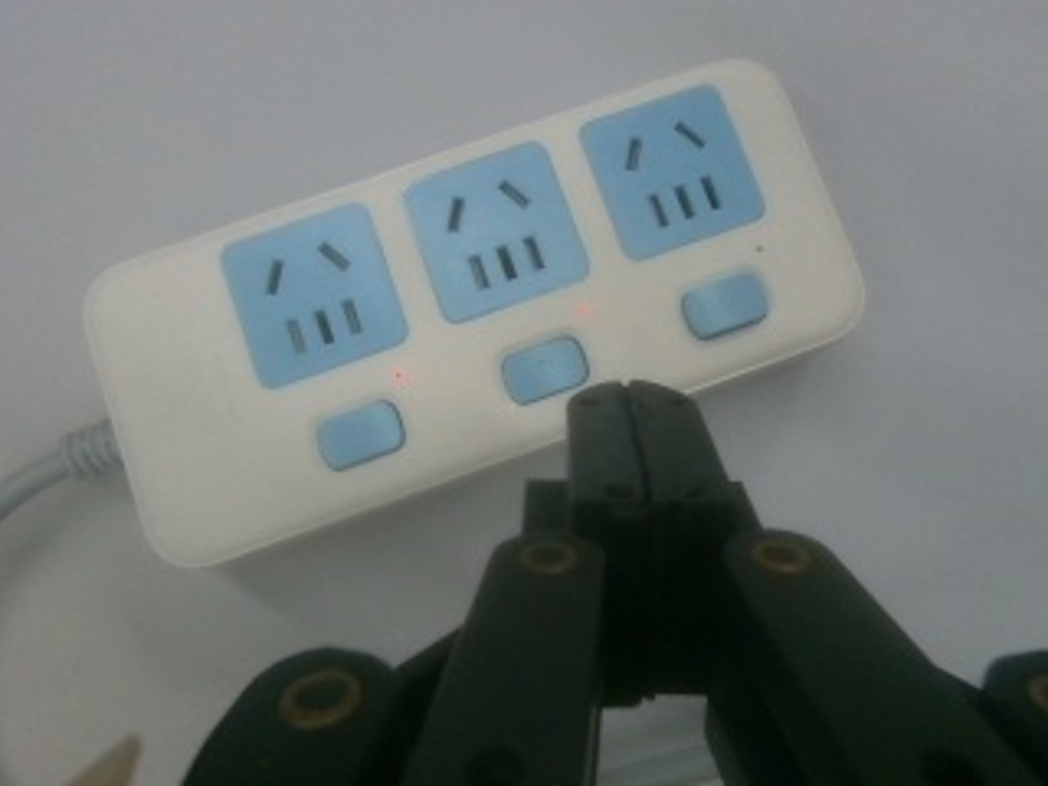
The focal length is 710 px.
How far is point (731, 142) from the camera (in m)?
0.160
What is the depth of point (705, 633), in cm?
8.0
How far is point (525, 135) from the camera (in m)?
0.160
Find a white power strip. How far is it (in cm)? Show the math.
Location: (348, 348)
Edges: (115, 430), (823, 191)
Span in pixels = sqrt((823 - 115)^2 + (430 - 191)^2) = 747 px
Physical span ≈ 16.3 cm
Distance = focal length * physical span / span in pixels = 710 * 16.3 / 747 = 15.5 cm
